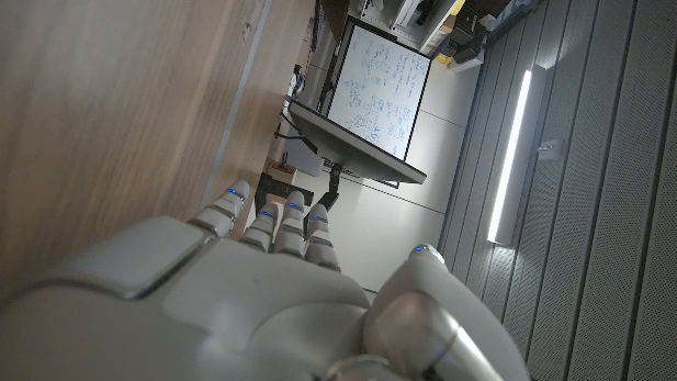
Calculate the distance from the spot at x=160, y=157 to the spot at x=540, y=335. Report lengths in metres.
1.861
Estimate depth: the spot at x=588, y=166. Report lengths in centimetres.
138.4
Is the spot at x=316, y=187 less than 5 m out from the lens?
yes
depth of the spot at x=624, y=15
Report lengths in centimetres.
146.4
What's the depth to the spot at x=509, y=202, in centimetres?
173.5
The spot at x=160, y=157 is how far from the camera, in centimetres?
16.8
